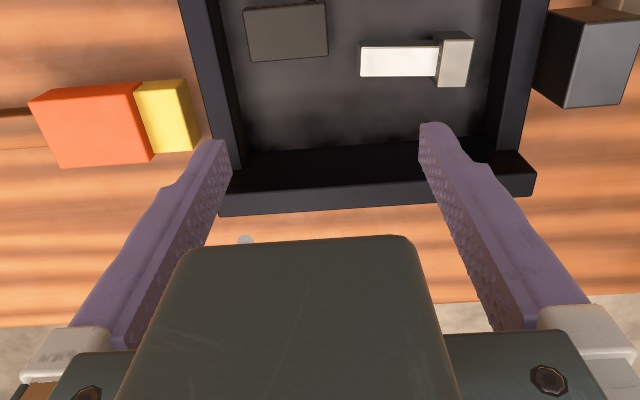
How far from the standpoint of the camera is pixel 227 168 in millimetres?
163

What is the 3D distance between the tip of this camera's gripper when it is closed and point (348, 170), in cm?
11.8

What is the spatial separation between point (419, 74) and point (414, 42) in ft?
0.071

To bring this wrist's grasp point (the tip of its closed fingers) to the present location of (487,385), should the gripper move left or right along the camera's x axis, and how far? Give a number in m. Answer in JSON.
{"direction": "right", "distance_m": 0.022}

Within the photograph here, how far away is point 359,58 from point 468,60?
0.071 m

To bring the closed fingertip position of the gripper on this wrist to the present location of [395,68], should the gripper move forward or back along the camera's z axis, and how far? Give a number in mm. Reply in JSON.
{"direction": "forward", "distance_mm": 99}

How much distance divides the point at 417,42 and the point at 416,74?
0.070 feet

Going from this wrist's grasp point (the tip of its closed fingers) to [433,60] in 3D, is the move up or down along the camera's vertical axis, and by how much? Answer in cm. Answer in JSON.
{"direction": "up", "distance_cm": 7.2}

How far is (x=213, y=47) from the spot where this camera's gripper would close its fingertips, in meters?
0.132

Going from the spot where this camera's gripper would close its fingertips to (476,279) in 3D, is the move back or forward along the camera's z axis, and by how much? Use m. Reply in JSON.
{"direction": "back", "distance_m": 0.065}

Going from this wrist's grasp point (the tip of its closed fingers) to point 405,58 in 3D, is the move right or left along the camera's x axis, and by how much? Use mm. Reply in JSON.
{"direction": "right", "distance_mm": 56}

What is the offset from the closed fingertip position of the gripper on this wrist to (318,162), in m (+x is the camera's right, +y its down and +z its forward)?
(-0.002, -0.007, 0.130)

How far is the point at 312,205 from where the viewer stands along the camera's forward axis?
0.900ft

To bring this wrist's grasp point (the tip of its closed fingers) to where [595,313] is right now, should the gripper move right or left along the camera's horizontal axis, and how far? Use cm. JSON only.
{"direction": "right", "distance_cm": 5.0}

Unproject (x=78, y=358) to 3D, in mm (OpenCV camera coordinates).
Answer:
(-40, 26, 65)

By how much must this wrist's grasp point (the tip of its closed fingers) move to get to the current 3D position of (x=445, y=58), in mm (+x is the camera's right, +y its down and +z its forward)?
(80, -70, 88)

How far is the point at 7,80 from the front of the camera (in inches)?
13.29

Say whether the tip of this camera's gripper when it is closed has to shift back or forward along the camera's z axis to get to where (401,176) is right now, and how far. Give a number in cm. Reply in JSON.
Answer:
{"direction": "forward", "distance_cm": 10.3}

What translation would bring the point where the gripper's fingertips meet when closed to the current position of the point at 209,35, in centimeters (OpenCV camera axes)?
(-7.1, -8.2, 7.9)

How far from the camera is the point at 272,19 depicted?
0.256 meters
